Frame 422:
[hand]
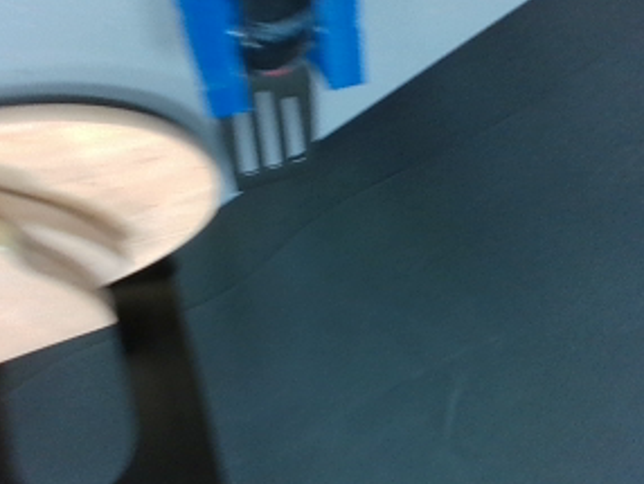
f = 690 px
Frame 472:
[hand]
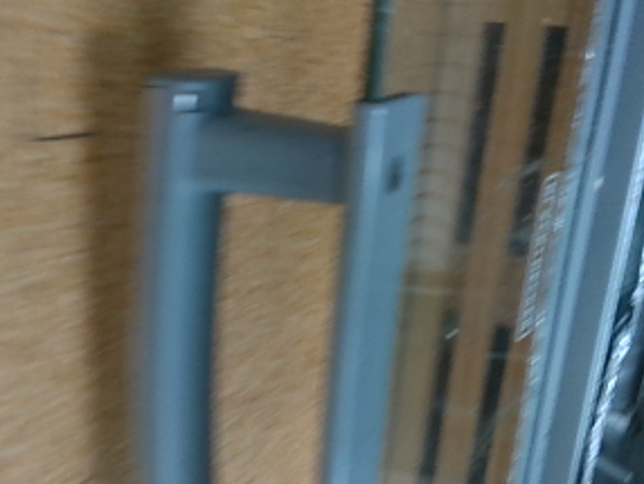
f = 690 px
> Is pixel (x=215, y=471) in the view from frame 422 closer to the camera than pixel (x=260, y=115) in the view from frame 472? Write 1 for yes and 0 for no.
0
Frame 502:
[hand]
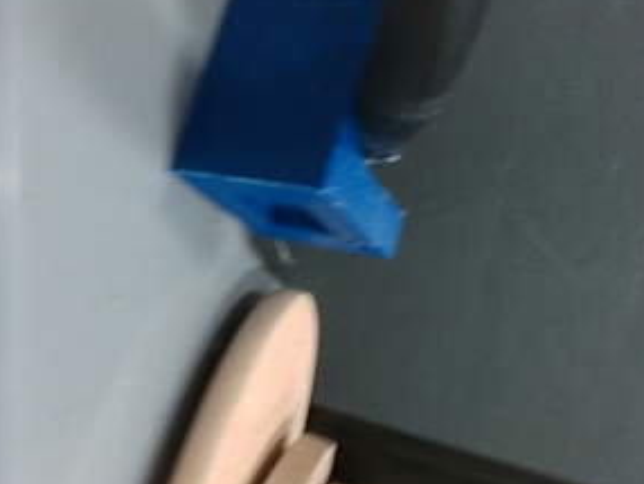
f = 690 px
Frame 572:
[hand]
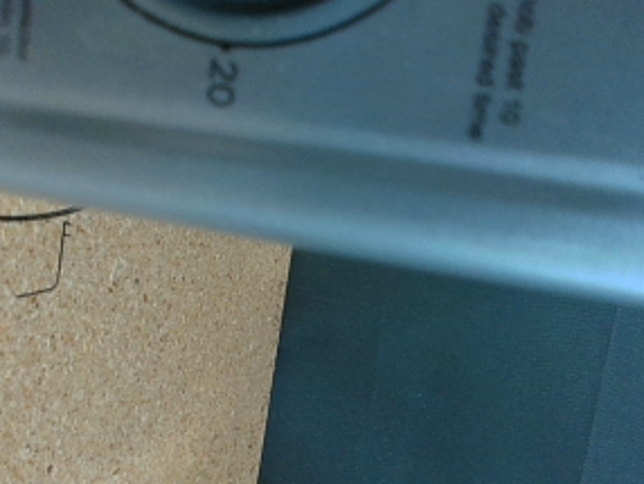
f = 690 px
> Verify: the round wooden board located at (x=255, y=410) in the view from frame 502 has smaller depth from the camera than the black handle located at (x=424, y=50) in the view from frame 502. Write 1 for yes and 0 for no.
0
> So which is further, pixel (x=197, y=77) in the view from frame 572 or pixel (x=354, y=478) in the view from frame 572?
pixel (x=354, y=478) in the view from frame 572
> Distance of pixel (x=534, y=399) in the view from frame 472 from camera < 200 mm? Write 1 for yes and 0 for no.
0
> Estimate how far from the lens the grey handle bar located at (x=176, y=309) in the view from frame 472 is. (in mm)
143
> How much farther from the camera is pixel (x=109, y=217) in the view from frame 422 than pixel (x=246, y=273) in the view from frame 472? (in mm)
79
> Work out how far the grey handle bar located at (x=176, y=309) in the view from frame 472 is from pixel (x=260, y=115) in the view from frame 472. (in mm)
44
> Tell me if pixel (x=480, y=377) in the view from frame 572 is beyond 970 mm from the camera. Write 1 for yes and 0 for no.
0
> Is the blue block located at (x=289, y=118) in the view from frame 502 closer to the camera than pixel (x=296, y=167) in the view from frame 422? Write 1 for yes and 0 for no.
1
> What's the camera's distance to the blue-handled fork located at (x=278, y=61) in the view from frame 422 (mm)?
206
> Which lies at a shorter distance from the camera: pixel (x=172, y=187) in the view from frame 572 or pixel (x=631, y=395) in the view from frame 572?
pixel (x=172, y=187) in the view from frame 572
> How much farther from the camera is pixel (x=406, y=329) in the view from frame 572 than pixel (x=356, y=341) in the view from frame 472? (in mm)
295
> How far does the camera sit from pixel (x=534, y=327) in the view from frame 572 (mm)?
396
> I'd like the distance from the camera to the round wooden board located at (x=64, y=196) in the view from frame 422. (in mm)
266
